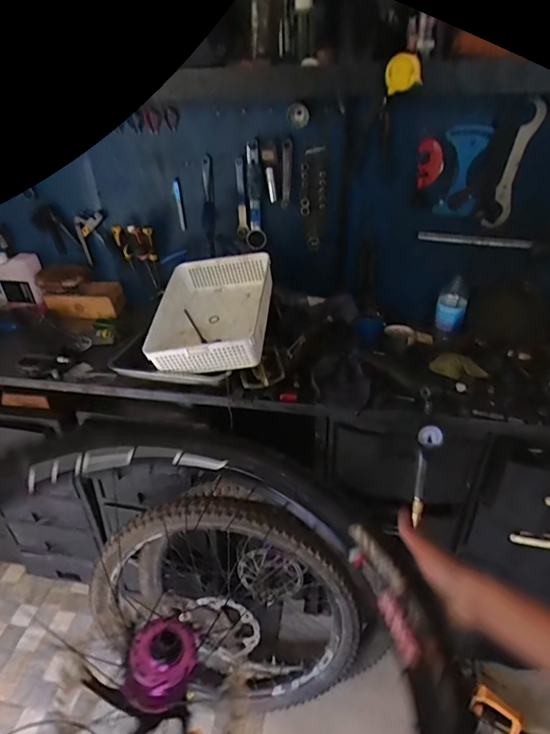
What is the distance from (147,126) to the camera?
1124 mm

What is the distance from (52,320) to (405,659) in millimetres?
1198

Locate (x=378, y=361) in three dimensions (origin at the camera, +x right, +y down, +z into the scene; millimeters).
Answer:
(237, -12, 1033)

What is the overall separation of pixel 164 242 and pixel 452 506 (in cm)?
104.0

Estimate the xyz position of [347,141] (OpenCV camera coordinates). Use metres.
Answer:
(0.167, -0.520, 1.047)

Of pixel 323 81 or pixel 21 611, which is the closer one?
pixel 323 81

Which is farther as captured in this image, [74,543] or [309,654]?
[74,543]

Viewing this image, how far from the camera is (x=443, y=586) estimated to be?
21.81 inches

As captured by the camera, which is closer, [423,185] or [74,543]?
[423,185]

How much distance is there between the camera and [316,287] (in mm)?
1218

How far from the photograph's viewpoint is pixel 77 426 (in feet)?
3.82

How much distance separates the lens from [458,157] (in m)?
1.07

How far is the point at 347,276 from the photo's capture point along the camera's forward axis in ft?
3.89

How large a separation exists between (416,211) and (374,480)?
2.201 ft

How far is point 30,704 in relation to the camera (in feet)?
4.12

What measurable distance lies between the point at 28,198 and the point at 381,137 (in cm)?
94.4

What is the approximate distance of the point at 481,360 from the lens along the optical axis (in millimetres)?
1053

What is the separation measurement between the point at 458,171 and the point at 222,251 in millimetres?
607

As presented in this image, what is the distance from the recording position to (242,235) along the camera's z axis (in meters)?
1.22

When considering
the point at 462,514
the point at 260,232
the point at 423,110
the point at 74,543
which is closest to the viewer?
the point at 423,110

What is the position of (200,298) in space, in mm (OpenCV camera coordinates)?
(-194, -176, 1175)

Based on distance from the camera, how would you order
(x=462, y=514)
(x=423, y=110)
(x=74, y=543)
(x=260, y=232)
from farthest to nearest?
(x=74, y=543), (x=260, y=232), (x=462, y=514), (x=423, y=110)

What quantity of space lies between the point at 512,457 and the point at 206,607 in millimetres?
778
